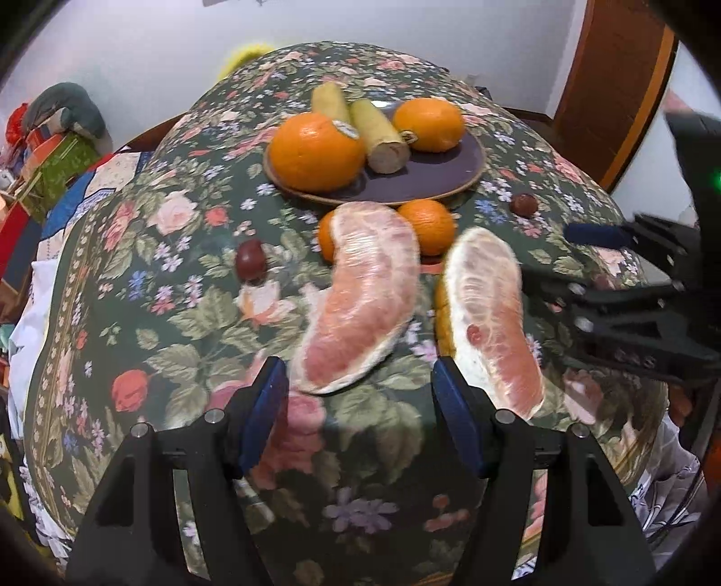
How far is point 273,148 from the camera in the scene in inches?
6.22

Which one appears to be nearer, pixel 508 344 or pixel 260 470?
pixel 260 470

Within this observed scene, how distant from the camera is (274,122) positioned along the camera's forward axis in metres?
0.275

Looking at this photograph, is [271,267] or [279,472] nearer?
[279,472]

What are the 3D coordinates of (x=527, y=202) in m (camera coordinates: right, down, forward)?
(0.129, -0.069, 0.180)

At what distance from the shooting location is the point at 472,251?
14.2 centimetres

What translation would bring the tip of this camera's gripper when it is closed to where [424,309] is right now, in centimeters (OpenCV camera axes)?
(3.3, -2.5, 1.3)

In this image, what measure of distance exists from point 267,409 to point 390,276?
7.8 centimetres

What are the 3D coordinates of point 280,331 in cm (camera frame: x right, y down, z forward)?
(-4.1, 2.1, 13.6)

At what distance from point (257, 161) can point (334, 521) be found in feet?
0.849

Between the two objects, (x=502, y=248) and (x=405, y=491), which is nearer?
(x=405, y=491)

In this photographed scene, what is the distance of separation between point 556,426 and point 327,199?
0.614 ft

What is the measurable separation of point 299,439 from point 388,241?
0.327 feet

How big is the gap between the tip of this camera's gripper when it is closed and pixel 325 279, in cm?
5.4

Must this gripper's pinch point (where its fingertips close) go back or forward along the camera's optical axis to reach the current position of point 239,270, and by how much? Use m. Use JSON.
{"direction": "forward", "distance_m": 0.020}

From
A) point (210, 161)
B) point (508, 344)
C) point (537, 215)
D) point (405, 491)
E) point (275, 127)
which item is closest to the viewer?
point (405, 491)

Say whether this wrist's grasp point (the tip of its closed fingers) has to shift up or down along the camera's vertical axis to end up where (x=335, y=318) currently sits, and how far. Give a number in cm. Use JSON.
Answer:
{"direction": "up", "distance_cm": 2.3}

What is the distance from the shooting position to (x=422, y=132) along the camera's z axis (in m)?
0.194

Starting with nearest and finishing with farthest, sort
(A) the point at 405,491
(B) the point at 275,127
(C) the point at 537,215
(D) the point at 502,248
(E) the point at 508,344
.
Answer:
(A) the point at 405,491 < (E) the point at 508,344 < (D) the point at 502,248 < (C) the point at 537,215 < (B) the point at 275,127

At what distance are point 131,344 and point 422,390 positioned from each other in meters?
0.161

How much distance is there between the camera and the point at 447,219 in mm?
151

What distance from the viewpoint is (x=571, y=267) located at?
16.3 cm

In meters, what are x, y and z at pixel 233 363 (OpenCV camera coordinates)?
(-0.063, 0.036, 0.124)

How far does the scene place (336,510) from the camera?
0.285 ft

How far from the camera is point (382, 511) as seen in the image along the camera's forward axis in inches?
3.43

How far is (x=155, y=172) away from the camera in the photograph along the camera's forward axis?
0.710 ft

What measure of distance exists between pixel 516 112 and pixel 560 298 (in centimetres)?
222.2
